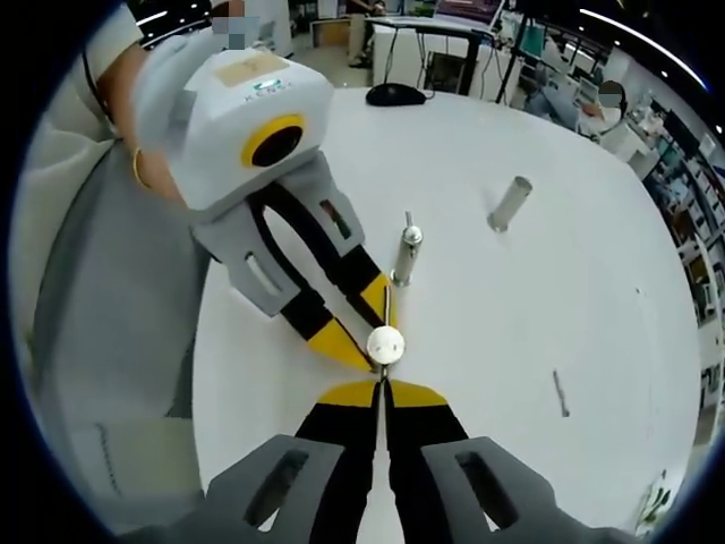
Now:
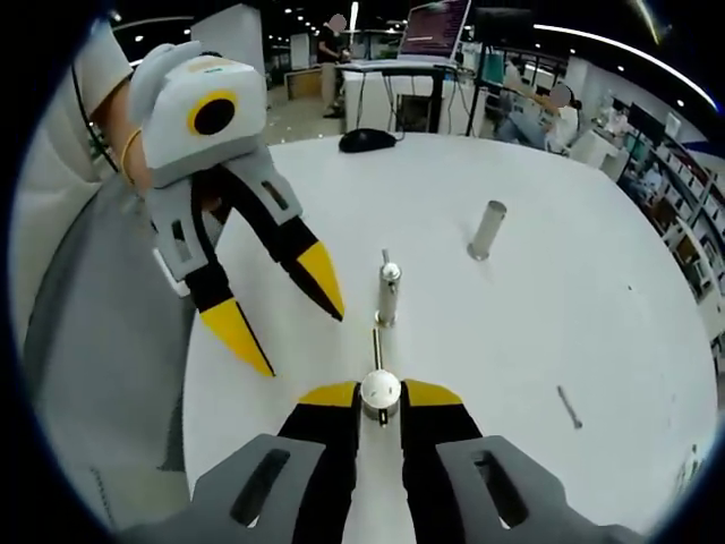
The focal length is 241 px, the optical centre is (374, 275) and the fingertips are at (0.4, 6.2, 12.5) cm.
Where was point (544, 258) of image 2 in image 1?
[560, 242]
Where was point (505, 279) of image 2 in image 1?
[521, 255]
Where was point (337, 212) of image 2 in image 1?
[361, 167]
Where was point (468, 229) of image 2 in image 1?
[491, 199]
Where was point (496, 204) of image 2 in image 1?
[522, 181]
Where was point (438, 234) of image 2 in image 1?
[461, 199]
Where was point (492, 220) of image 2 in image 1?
[515, 195]
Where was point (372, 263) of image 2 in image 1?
[394, 222]
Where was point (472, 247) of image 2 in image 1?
[493, 218]
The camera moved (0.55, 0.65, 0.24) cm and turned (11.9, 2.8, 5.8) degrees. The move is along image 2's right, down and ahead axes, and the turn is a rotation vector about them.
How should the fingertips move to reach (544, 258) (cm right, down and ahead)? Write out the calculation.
In image 1: (560, 242)
Lens distortion: too large to triangulate
Depth by eye ≈ 24.5 cm
Right of the camera ≈ 21.1 cm
Down from the camera ≈ -2.1 cm
From the fingertips = (right, down, depth) - fingertips = (21.1, -2.1, 24.5) - (0.4, 6.2, 12.5) = (20.7, -8.3, 12.0) cm
Would closing now pinch that exact spot? no
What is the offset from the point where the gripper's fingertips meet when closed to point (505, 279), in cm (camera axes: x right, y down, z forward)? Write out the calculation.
In image 1: (521, 255)
Lens distortion: too large to triangulate
Depth by eye ≈ 22.5 cm
Right of the camera ≈ 13.7 cm
Down from the camera ≈ 0.4 cm
From the fingertips = (right, down, depth) - fingertips = (13.7, 0.4, 22.5) - (0.4, 6.2, 12.5) = (13.3, -5.8, 10.0) cm
Would closing now pinch that exact spot? no
